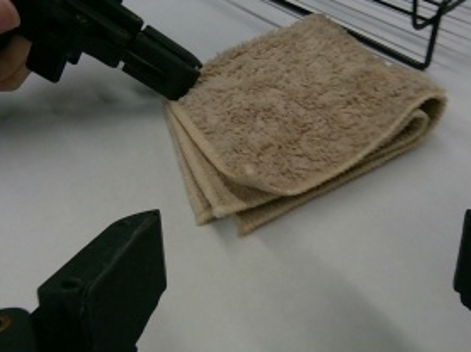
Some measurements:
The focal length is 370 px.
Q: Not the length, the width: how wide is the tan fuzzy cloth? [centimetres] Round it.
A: 13
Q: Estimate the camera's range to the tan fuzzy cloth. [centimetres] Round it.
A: 20
